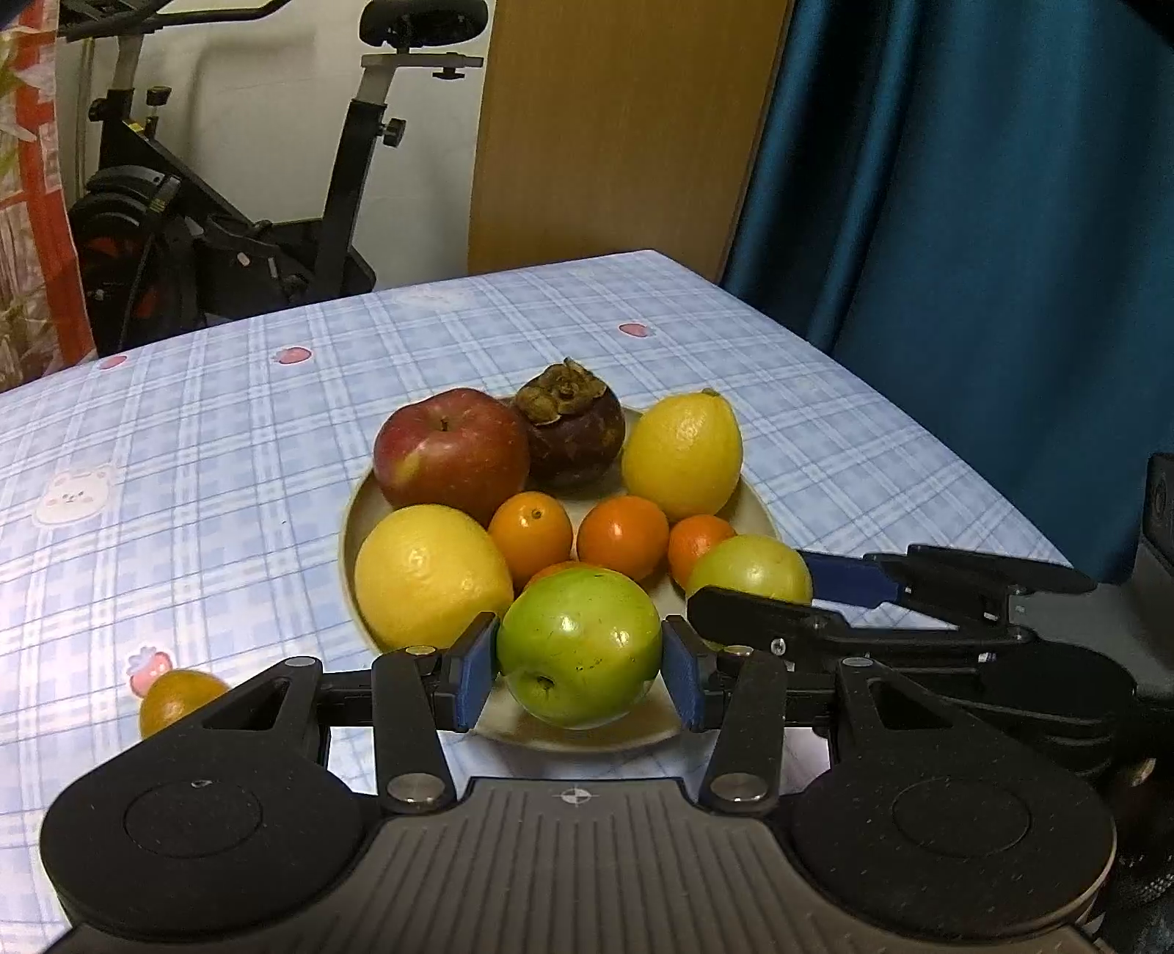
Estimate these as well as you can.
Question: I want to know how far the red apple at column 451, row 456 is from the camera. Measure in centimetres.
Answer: 20.3cm.

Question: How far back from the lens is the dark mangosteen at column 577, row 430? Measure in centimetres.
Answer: 23.9cm.

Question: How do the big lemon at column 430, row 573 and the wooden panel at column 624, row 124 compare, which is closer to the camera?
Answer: The big lemon.

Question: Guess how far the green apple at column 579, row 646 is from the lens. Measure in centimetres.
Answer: 12.4cm.

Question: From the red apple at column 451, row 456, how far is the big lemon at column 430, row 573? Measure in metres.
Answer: 0.054m.

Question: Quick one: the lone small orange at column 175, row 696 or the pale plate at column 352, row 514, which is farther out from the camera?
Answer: The pale plate.

